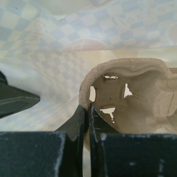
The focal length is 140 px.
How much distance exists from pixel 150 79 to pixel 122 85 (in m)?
0.036

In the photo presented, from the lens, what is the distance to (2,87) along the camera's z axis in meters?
0.094

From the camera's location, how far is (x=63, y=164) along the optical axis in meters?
0.037

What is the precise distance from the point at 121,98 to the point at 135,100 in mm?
19

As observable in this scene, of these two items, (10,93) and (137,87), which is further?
(137,87)

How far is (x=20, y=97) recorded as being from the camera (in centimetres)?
11.2

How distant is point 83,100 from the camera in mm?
131

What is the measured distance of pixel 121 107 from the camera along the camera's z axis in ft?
0.650

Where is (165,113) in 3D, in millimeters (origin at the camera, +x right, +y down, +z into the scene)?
(97, 31, 179)

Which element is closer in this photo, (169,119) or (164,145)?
(164,145)

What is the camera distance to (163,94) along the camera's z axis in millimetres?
166

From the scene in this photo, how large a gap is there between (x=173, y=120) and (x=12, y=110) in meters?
0.204

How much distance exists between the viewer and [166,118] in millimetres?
191

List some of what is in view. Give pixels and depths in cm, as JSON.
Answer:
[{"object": "moulded brown pulp cup carrier", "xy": [142, 99], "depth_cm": 18.2}]

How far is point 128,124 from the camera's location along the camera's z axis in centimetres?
18.3

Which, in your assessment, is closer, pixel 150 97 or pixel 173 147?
pixel 173 147

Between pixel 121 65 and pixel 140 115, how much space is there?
8.5 cm

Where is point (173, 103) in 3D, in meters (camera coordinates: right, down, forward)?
(0.105, 0.018, 0.176)
